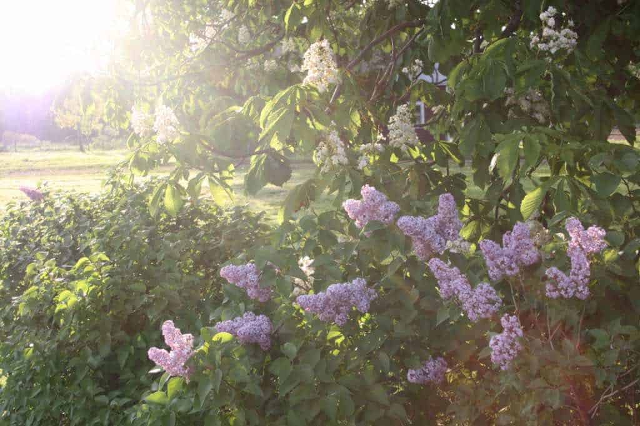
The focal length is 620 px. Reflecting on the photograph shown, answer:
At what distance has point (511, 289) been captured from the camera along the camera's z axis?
2.15 m

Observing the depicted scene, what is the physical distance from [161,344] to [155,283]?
0.41 metres

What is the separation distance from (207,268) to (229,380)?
1935mm

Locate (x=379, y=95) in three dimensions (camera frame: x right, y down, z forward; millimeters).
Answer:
(398, -786, 4156)

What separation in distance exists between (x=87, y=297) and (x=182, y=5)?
3.56m

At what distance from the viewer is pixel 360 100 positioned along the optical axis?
11.4 ft

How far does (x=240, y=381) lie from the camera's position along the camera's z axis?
2.14m

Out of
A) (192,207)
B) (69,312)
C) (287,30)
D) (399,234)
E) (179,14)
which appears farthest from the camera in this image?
(179,14)

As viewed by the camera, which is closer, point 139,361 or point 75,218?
point 139,361

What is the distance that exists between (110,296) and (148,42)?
247 centimetres

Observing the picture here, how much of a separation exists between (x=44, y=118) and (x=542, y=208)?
173ft

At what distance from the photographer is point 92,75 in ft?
12.9

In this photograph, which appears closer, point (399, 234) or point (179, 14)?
point (399, 234)

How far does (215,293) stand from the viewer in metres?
3.85

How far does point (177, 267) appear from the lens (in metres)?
3.75

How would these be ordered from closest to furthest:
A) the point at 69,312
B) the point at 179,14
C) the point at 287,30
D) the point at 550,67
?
the point at 550,67, the point at 69,312, the point at 287,30, the point at 179,14

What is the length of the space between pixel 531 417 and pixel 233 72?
411 centimetres

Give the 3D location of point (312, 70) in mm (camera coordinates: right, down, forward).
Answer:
(-35, -699, 3061)

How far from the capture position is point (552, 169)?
315cm

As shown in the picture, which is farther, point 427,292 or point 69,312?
point 69,312

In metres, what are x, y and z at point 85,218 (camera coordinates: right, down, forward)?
(-1.78, 0.04, 4.71)

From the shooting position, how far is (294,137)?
115 inches

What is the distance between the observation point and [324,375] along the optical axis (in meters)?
2.15
